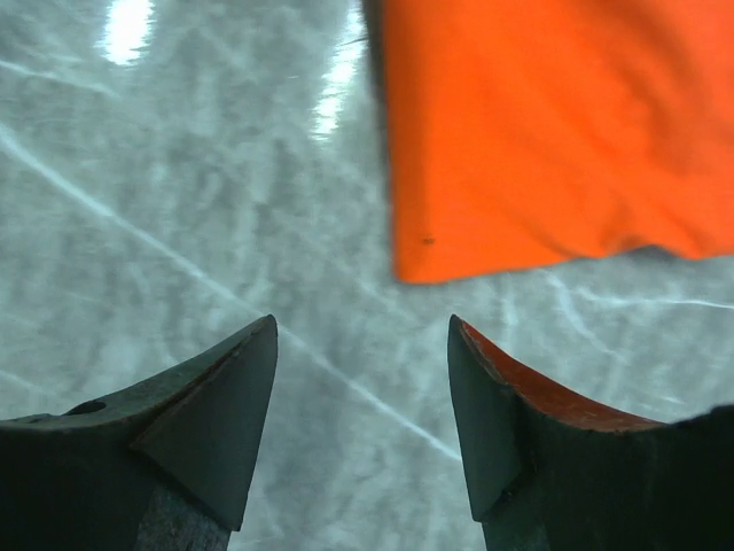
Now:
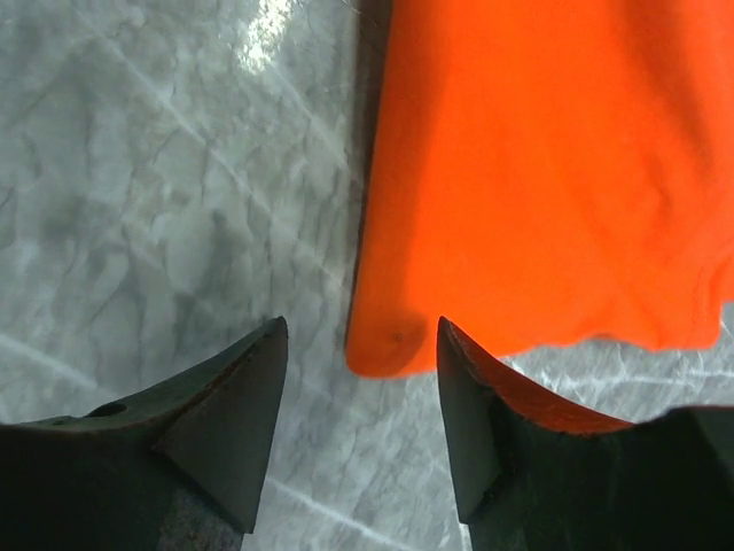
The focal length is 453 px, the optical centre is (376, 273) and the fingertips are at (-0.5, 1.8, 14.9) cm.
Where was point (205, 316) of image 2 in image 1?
[277, 222]
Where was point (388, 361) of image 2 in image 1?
[427, 264]
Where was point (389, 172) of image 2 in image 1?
[401, 108]
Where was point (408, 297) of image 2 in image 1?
[436, 206]
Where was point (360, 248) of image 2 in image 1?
[391, 169]
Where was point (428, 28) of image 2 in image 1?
out of view
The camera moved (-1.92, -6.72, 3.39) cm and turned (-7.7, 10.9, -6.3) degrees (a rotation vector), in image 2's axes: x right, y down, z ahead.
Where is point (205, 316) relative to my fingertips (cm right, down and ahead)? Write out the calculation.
Same point in image 1: (277, 222)
Lens distortion: small
Corrected for the turn = (277, 222) rotated by (7.7, -10.9, 6.3) degrees = (188, 137)
Shift in y = 137 - 316 = -179 px
Pixels from centre = 137 - 273 = -136 px
Depth = (focal length * move down - pixels from centre * move ahead) / shift = (453 * (-6.72) - (-136) * 3.39) / (-179) = (-3044.16 - (-461.04)) / (-179) = -2583.12 / (-179) = 14.4 cm
Right of the camera = (x - centre x) * depth / focal length = (205 - 376) * 14.4 / 453 = -5.4 cm
Down from the camera = (y - centre y) * depth / focal length = (316 - 273) * 14.4 / 453 = 1.4 cm
Offset = (right, down, depth) - fingertips = (-5.4, 1.4, 14.4) - (-0.5, 1.8, 14.9) = (-4.9, -0.4, -0.5) cm
Between the fingers? maybe
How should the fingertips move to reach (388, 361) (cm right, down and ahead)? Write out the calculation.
Same point in image 1: (427, 264)
Lens distortion: small
Corrected for the turn = (427, 264) rotated by (7.7, -10.9, 6.3) degrees = (345, 204)
Shift in y = 204 - 361 = -157 px
Pixels from centre = 204 - 273 = -69 px
Depth = (focal length * move down - pixels from centre * move ahead) / shift = (453 * (-6.72) - (-69) * 3.39) / (-157) = (-3044.16 - (-233.91)) / (-157) = -2810.25 / (-157) = 17.9 cm
Right of the camera = (x - centre x) * depth / focal length = (388 - 376) * 17.9 / 453 = 0.5 cm
Down from the camera = (y - centre y) * depth / focal length = (361 - 273) * 17.9 / 453 = 3.5 cm
Offset = (right, down, depth) - fingertips = (0.5, 3.5, 17.9) - (-0.5, 1.8, 14.9) = (1.0, 1.7, 3.0) cm
Between the fingers? no
